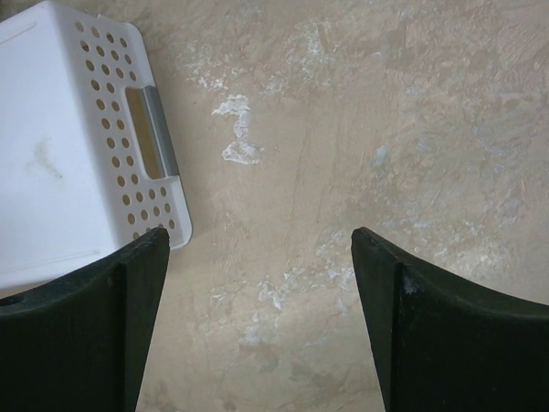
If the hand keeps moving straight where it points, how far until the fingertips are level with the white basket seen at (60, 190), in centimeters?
8.2cm from the fingertips.
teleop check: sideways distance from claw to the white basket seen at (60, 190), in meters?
Roughly 0.143m to the left.
